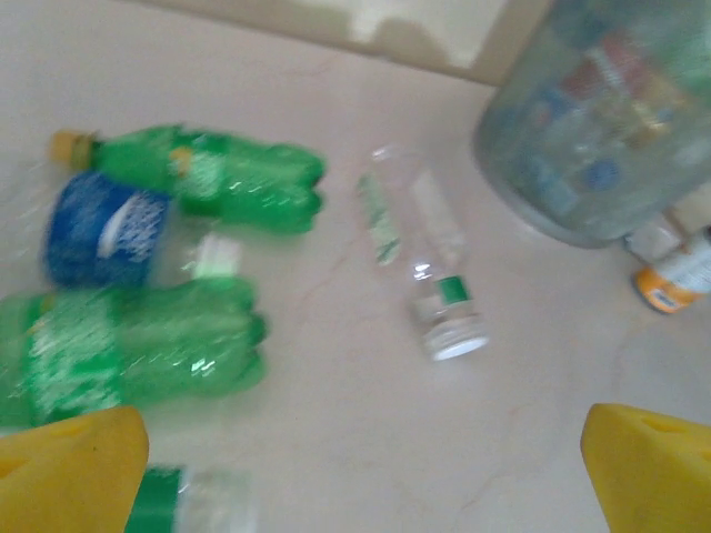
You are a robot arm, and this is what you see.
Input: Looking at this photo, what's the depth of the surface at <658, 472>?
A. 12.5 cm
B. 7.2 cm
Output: B.
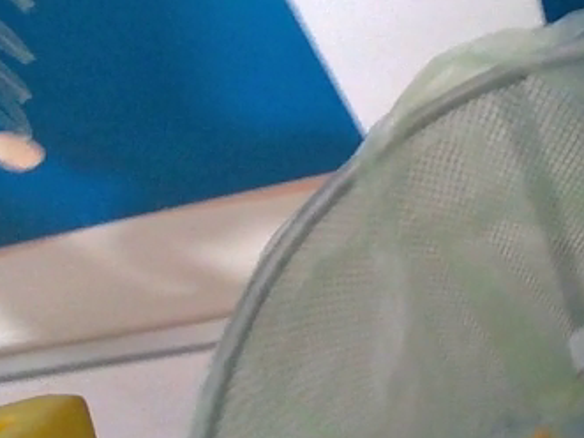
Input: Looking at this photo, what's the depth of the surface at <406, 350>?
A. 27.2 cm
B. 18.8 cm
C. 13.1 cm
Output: A.
